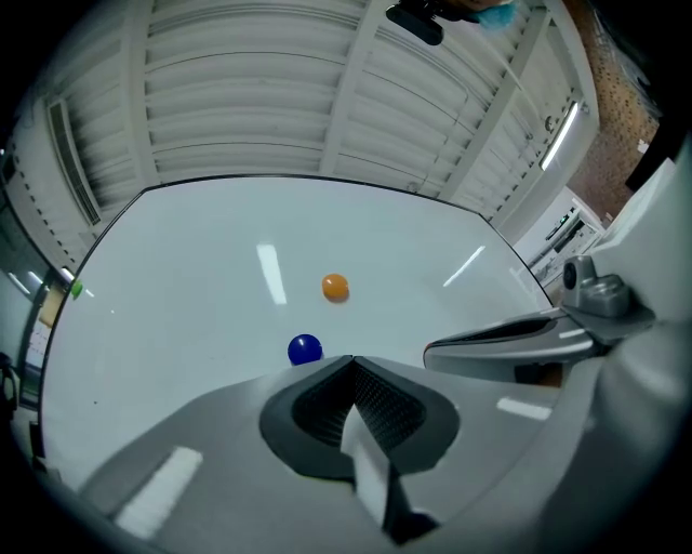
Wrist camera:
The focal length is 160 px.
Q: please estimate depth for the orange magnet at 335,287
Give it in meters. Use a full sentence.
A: The range from the camera to the orange magnet at 335,287 is 0.170 m.
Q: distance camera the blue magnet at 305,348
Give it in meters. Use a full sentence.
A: The blue magnet at 305,348 appears at a camera distance of 0.124 m.
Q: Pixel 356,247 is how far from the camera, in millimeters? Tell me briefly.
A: Looking through the camera, pixel 356,247 is about 233 mm away.
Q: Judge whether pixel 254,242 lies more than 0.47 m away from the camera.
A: no
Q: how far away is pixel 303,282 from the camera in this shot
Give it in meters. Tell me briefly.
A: The distance between the lens and pixel 303,282 is 0.177 m.
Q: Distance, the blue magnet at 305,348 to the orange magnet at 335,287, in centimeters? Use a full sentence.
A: The distance separating the blue magnet at 305,348 and the orange magnet at 335,287 is roughly 7.0 cm.
